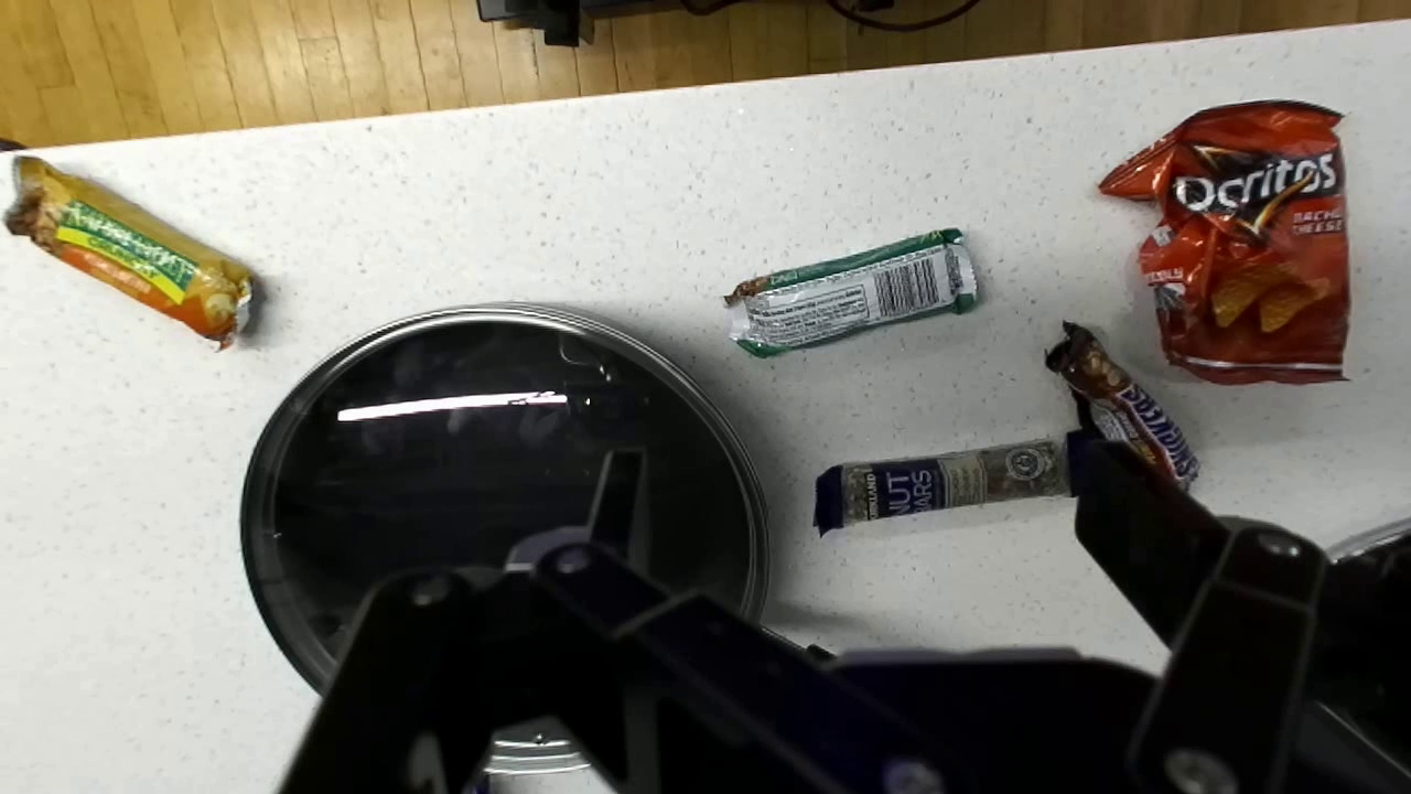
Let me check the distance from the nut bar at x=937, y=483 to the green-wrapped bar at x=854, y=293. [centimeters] about 12.4 centimeters
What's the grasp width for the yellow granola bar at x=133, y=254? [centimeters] about 4.3 centimeters
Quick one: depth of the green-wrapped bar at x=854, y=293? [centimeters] about 42.2 centimeters
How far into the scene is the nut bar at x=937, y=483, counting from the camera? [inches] about 18.2 inches
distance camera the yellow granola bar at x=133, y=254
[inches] about 16.2 inches
